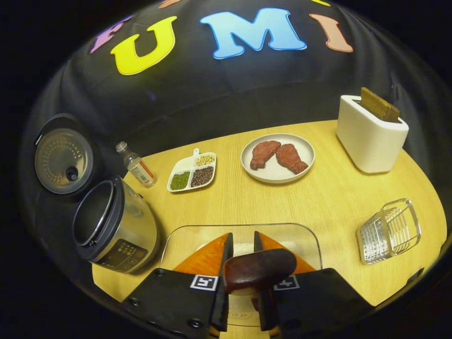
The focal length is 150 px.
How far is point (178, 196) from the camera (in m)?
0.389
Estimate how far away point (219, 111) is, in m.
0.516
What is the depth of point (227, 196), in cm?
35.6
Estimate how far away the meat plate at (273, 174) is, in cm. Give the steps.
Actual span ≈ 19.9 cm
Opposite edges: (240, 158), (314, 158)
Span in pixels = 314 − 240 = 74 px
Depth = focal length × actual span / span in pixels = 150 × 19.9 / 74 = 40.3 cm
